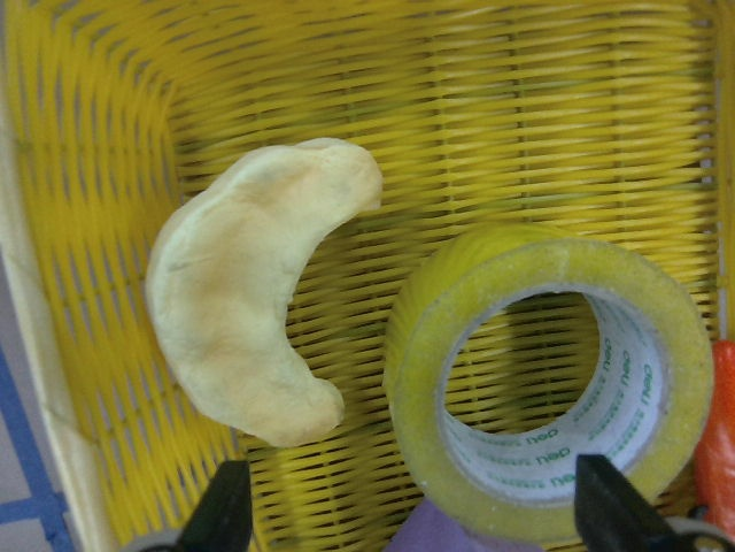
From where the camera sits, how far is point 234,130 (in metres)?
0.21

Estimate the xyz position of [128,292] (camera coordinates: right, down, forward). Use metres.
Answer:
(-0.086, 0.006, 0.190)

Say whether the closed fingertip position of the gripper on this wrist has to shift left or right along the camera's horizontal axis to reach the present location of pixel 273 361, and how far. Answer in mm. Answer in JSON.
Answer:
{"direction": "left", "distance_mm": 47}

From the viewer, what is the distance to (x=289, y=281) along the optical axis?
0.19m

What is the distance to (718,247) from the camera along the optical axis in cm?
23.0

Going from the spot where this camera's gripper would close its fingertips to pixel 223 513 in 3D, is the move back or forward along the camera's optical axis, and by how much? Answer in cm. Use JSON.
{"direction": "back", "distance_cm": 4.0}

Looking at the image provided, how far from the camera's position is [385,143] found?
21.3 centimetres

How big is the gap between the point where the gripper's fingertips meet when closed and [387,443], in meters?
0.08

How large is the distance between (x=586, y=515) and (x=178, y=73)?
19.9 centimetres

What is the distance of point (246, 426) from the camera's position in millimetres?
198

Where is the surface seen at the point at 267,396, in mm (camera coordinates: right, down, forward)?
(-38, 44, 198)

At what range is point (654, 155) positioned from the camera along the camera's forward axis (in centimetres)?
22.0

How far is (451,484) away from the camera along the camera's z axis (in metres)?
0.19

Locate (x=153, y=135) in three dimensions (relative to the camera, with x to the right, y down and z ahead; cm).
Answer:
(-8.2, -5.3, 20.3)

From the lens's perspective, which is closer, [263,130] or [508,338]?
[263,130]

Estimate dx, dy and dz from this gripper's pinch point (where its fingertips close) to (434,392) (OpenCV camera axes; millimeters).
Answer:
(10, -18, 20)

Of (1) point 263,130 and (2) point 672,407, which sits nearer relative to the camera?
(2) point 672,407

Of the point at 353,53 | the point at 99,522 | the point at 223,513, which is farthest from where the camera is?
the point at 353,53

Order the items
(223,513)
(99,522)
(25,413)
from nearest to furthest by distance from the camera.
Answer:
1. (223,513)
2. (99,522)
3. (25,413)

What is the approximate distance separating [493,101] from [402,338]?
0.10m

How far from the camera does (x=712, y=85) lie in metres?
0.21

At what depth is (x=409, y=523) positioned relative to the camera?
9.43 inches

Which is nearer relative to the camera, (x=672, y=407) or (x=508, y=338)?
(x=672, y=407)

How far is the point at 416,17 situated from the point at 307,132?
0.06 meters

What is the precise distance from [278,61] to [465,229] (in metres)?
0.10

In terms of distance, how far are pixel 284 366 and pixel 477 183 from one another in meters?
0.11

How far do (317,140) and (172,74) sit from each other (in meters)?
0.06
